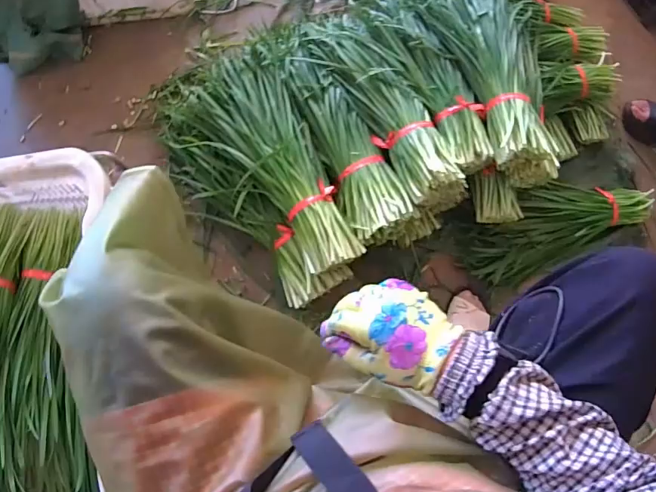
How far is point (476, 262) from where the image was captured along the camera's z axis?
88.1cm

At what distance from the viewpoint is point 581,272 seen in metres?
0.454

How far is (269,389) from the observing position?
0.429m

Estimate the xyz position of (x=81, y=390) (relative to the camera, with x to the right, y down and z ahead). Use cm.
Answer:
(-21.0, 11.7, 33.6)

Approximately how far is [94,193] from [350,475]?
40.7cm

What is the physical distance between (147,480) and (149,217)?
258 mm

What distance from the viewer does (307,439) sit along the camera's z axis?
36.5 centimetres

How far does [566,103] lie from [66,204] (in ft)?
3.441

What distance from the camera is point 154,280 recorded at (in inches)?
15.13

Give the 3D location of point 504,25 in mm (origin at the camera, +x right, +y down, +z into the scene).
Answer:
(330, -430, 774)

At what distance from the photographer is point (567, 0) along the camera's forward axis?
1205 mm

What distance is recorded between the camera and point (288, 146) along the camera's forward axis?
783 millimetres

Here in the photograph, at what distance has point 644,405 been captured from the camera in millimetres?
398

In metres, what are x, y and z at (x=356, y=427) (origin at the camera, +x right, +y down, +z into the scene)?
(0.021, 0.147, 0.356)

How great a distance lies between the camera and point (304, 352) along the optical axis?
63.6cm

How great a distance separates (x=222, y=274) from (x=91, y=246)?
47.9 centimetres

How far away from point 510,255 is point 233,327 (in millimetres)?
596
